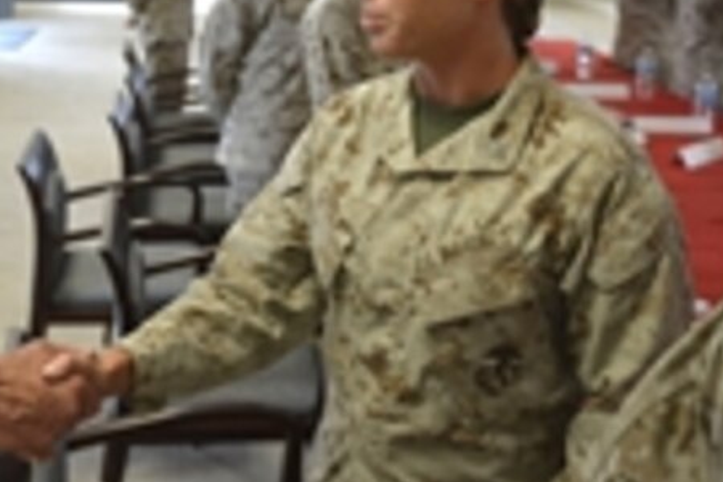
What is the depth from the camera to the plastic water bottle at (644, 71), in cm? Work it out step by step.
Opposite edges: (648, 48), (644, 100)
Actual size across the view ~ 21.6 cm
Apparent size = sqrt((648 - 644)**2 + (100 - 48)**2) = 52 px
Focal length ~ 1230 px
Distance = focal length * actual size / apparent size = 1230 * 21.6 / 52 = 510.9 cm
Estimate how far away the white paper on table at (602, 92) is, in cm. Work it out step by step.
Opposite edges: (567, 89), (631, 92)
Actual size across the view ~ 25.4 cm
Apparent size = sqrt((631 - 567)**2 + (92 - 89)**2) = 64 px
Distance = focal length * actual size / apparent size = 1230 * 25.4 / 64 = 488.2 cm
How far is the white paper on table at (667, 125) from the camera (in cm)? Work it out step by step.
Opposite edges: (635, 124), (713, 126)
Actual size across the view ~ 26.1 cm
Apparent size = sqrt((713 - 635)**2 + (126 - 124)**2) = 78 px
Distance = focal length * actual size / apparent size = 1230 * 26.1 / 78 = 411.6 cm
